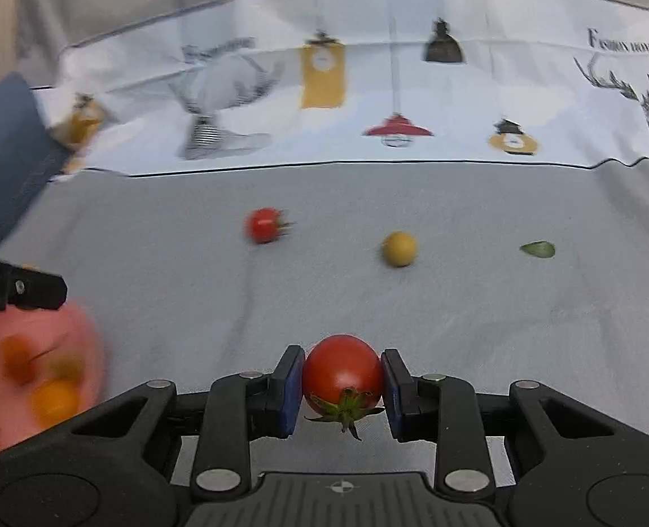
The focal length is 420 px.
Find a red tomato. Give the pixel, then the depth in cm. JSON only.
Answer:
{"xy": [343, 372], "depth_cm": 12.4}

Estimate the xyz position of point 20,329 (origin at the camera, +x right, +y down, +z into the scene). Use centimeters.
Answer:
(-27.6, 6.0, 30.6)

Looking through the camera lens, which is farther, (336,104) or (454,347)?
(336,104)

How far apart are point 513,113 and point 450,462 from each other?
52.0 cm

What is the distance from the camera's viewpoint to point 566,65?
48.1cm

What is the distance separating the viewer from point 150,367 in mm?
286

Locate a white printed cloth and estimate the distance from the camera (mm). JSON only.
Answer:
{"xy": [404, 96], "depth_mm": 520}

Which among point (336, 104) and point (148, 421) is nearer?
point (148, 421)

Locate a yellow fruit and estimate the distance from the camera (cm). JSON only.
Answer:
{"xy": [399, 248], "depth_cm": 32.3}

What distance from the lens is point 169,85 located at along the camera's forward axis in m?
0.578

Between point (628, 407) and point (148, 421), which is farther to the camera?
point (628, 407)

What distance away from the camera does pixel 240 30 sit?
20.39 inches

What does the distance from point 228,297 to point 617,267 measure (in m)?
0.323

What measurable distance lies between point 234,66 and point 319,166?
23.0cm

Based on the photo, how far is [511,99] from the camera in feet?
1.607

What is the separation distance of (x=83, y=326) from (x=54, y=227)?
0.210 metres

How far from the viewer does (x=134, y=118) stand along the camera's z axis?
1.945 feet

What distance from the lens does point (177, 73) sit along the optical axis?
22.35 inches

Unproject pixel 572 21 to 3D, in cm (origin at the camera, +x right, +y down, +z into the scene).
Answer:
(35.8, -35.5, 46.4)

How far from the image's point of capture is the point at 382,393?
12.6 centimetres

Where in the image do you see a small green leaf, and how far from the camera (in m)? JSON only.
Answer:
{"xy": [538, 250], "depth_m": 0.322}
